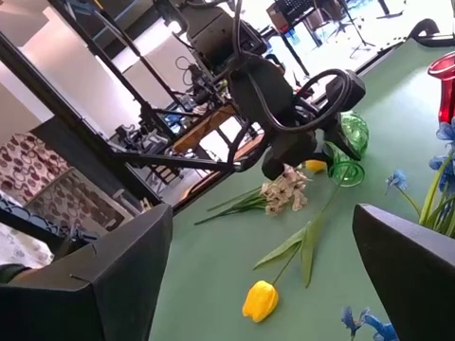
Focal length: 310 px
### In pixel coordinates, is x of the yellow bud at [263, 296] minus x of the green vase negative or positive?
negative

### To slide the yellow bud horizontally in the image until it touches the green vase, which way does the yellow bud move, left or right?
right

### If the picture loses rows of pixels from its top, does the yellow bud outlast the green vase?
yes

